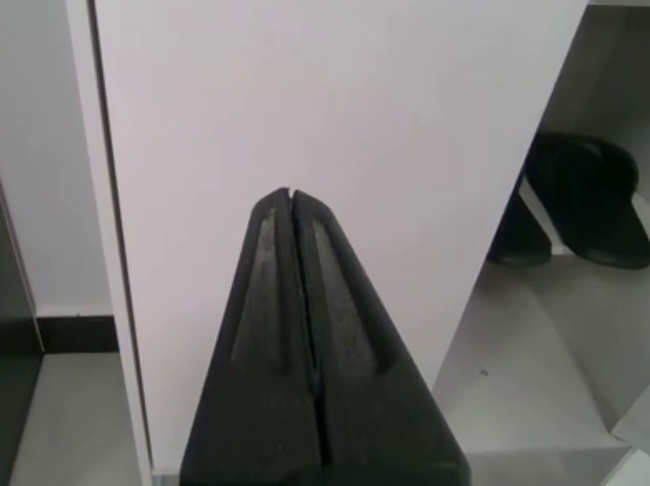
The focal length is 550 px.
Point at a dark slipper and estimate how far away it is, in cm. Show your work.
Position in the image: (579, 167)
Edges: (545, 209), (632, 193)
Size in pixels = √((632 - 545)² + (209 - 193)²) = 88 px
Physical size ≈ 8.9 cm
Distance = focal length · physical size / size in pixels = 550 · 8.9 / 88 = 55.6 cm
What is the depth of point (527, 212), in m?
0.51
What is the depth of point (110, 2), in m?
0.27
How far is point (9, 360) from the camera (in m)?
0.69
